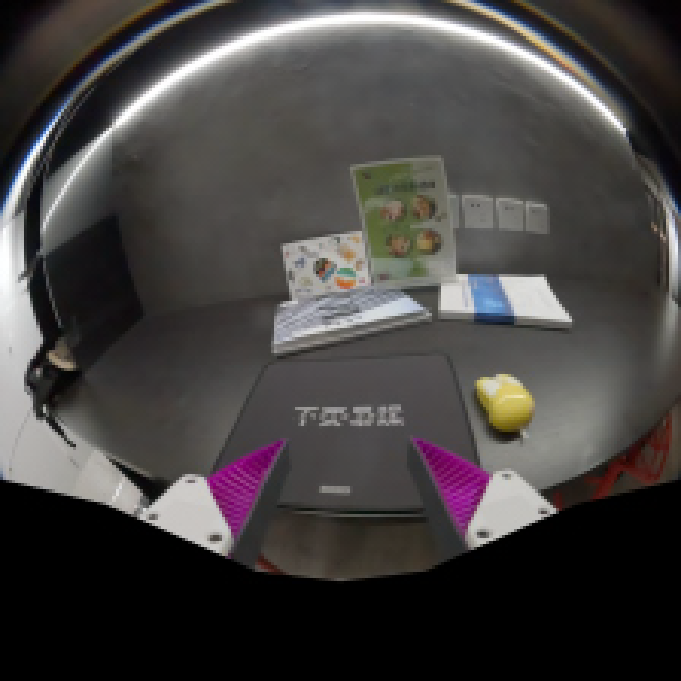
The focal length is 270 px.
Prompt: Where in the image do you see an upright green-bordered picture card, and how far from the camera (in cm)? Write "null" for anything that's not in the picture.
Response: (399, 208), 53.7 cm

Prompt: What's the straight distance from the surface at (247, 323) over to the surface at (360, 530) (cm)?
Response: roughly 108.1 cm

Prompt: How distant is the surface at (430, 402) from the surface at (269, 302) (cm)?
Response: roughly 53.7 cm

Prompt: Looking at this photo, what's the depth of the small rounded yellow mouse (cm)? Write "null" for anything that's not in the picture.
Response: roughly 24.9 cm

Prompt: Can you see a white-and-blue booklet? True or false?
Response: true

Prompt: Point to a dark grey tabletop. Write "null" for anything that's not in the picture.
Response: (183, 360)

